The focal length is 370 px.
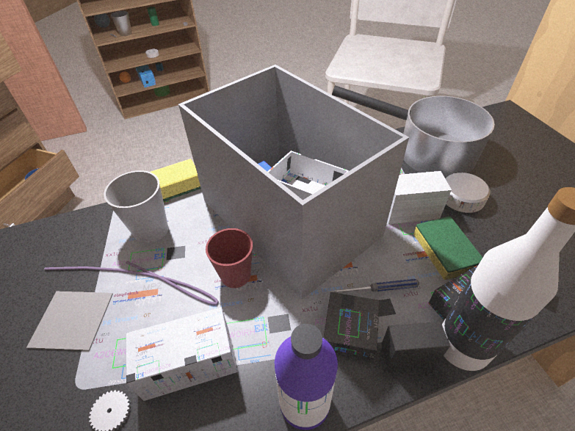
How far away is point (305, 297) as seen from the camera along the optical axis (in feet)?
1.982

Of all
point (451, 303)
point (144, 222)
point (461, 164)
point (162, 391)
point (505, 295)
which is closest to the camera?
point (505, 295)

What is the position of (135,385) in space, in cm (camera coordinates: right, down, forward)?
(-18.9, 21.1, 46.2)

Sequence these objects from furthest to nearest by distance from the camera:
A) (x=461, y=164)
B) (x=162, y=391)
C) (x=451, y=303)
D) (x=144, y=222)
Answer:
(x=461, y=164) > (x=144, y=222) > (x=451, y=303) > (x=162, y=391)

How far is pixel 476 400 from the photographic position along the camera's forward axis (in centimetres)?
108.0

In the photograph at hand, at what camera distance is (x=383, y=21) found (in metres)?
1.627

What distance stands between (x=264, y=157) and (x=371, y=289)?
1.189 feet

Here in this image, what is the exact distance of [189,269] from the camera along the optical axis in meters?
0.648

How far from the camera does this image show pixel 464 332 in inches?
18.58

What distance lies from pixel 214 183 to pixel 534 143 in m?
0.734

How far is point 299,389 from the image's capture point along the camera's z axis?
0.373 metres

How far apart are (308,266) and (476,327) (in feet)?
0.748

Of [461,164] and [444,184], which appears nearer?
[444,184]

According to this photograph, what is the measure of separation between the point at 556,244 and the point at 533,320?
0.287 metres

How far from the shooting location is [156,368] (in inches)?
18.23

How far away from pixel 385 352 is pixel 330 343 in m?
0.078

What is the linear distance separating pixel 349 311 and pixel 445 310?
144 mm

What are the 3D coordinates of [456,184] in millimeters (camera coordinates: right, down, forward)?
(327, -60, 723)

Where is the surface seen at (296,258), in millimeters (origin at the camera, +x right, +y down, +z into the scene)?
(13, 62, 535)

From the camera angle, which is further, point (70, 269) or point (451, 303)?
point (70, 269)

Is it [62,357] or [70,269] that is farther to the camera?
[70,269]

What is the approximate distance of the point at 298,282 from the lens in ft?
1.885

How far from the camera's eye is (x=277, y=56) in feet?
8.527
